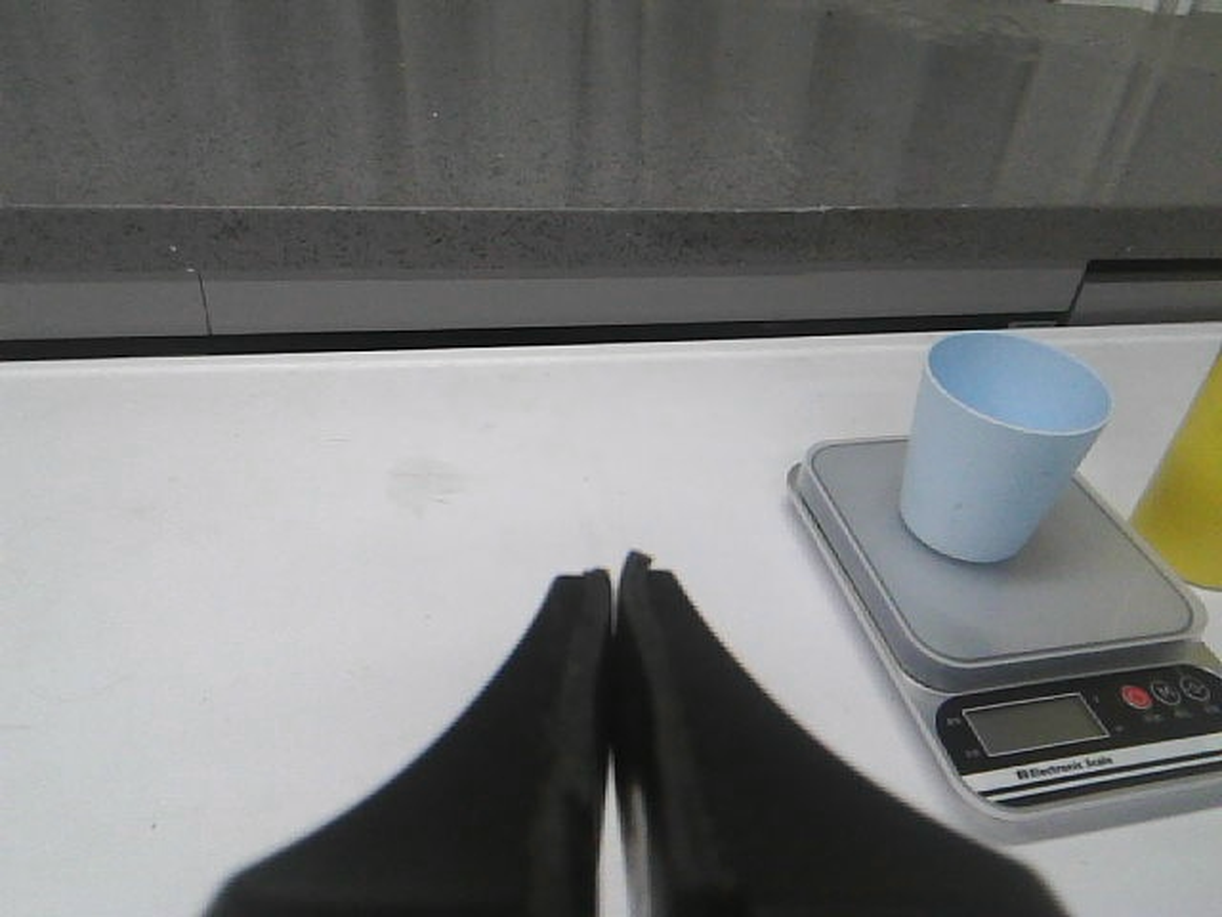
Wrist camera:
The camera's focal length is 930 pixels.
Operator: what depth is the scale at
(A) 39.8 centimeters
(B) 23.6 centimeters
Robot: (A) 39.8 centimeters
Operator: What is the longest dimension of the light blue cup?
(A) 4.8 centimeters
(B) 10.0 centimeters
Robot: (B) 10.0 centimeters
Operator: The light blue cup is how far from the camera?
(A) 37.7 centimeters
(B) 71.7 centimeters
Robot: (A) 37.7 centimeters
